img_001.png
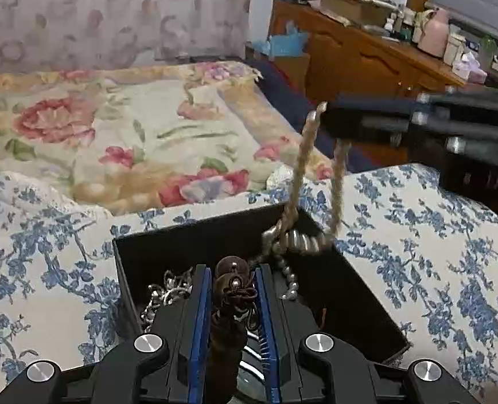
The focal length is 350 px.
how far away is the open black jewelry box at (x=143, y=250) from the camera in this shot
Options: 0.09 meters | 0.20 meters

0.20 meters

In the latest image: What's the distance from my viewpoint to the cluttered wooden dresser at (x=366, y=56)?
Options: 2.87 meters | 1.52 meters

1.52 meters

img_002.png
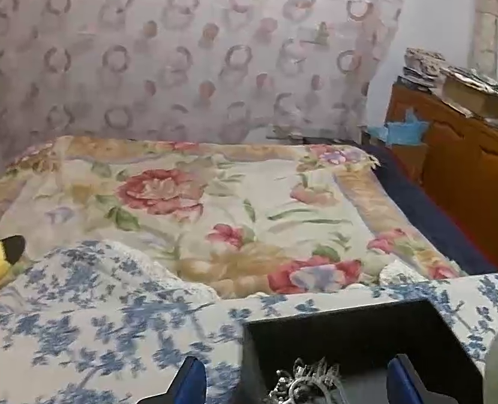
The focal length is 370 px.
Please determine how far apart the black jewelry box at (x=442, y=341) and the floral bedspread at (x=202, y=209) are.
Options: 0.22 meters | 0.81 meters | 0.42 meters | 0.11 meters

0.81 meters

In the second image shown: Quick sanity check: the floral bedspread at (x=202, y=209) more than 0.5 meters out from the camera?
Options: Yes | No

Yes

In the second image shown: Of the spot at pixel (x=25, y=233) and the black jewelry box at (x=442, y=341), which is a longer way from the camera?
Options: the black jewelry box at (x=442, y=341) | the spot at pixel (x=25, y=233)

the spot at pixel (x=25, y=233)

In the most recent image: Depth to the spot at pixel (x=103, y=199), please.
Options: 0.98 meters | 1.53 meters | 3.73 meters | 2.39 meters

0.98 meters

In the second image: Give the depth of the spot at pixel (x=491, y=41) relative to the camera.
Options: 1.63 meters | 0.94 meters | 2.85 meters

1.63 meters

